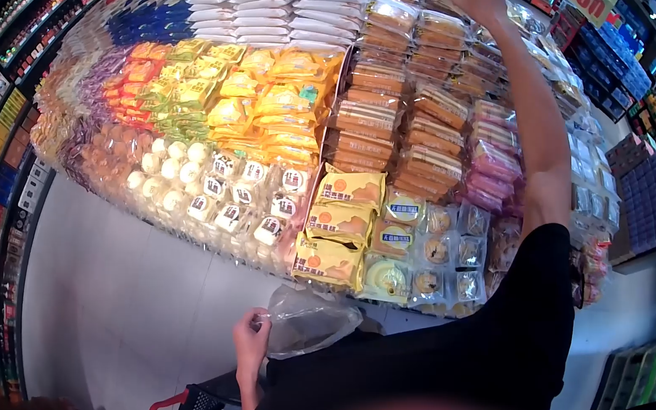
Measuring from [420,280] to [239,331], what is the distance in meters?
0.39

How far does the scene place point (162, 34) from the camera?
562 millimetres

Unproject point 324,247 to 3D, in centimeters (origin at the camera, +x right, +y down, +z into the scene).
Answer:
(-0.6, 8.6, 52.4)

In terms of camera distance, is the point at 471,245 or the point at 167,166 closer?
the point at 471,245

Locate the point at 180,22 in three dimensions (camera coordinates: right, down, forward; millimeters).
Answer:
(-417, -519, 511)

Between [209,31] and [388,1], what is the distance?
48.9 centimetres

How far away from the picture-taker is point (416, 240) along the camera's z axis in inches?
21.08

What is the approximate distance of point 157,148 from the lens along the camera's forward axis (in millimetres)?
657

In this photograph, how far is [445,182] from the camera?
0.48 m

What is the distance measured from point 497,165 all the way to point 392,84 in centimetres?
28.0

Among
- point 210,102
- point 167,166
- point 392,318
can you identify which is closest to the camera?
point 210,102

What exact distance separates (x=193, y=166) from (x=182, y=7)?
0.47 meters

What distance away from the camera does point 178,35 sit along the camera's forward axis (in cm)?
55.9

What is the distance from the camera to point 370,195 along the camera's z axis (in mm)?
532

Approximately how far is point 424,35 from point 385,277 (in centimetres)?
52.9

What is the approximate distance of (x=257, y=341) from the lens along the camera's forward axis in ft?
1.42

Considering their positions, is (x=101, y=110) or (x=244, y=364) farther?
(x=101, y=110)

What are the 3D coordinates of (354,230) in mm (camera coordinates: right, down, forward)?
(53, 50, 516)

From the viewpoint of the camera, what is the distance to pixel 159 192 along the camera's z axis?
589mm

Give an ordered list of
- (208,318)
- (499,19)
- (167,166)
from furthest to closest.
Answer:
(208,318) → (167,166) → (499,19)

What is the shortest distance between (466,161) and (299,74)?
391 millimetres

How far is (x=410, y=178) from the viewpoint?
52.0cm

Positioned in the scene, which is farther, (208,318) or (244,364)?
(208,318)
